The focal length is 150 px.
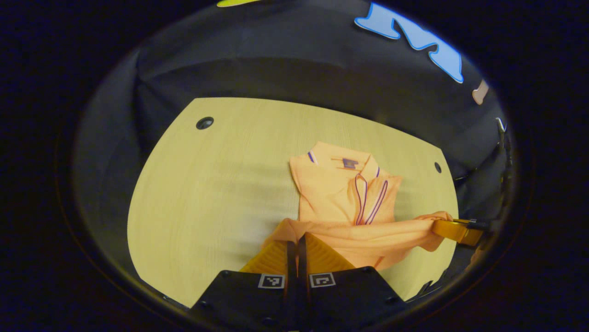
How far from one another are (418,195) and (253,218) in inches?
19.03

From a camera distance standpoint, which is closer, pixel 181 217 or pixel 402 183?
pixel 181 217

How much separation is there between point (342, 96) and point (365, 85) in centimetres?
9.1

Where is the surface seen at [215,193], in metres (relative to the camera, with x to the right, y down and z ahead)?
(-0.178, 0.062, 0.294)

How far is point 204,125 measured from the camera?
382 mm

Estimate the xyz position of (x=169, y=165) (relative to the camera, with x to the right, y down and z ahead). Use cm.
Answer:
(-36.5, -1.4, 31.2)

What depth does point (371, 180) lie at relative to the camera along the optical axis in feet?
1.105

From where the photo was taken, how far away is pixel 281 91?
418mm

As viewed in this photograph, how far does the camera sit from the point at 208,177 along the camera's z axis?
0.311 m

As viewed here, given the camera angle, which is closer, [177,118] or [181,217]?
[181,217]

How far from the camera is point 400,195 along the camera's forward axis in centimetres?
33.4

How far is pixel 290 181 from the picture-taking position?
329 mm

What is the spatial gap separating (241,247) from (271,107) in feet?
1.452

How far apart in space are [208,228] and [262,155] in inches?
9.27

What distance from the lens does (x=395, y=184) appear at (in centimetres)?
34.0

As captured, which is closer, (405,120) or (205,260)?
(205,260)

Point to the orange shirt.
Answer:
(343, 193)

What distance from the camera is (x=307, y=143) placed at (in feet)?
1.257
